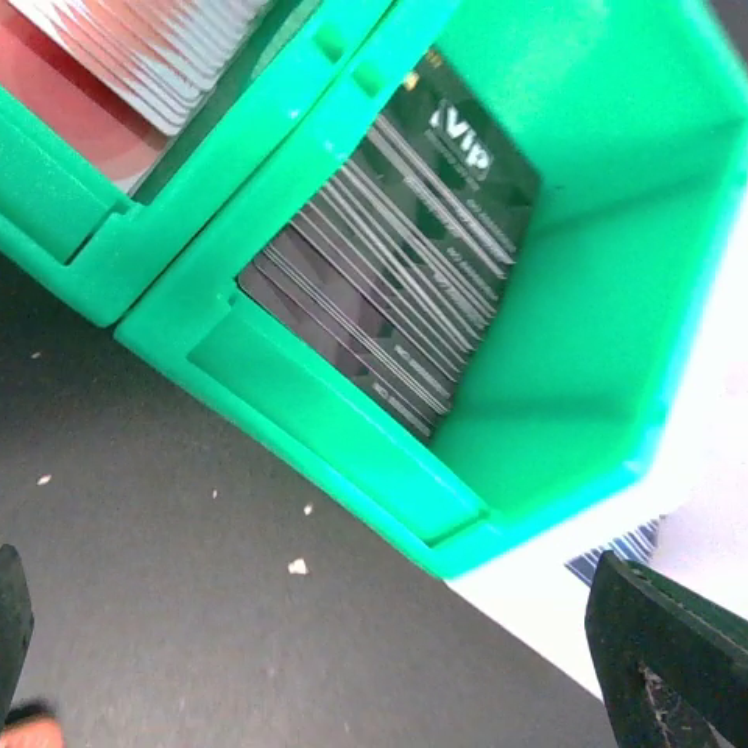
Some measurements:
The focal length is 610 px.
remaining end effector advance to the green bin at x=627, y=97 = 161mm
sideways alignment to the green bin at x=627, y=97 = Right by 109mm
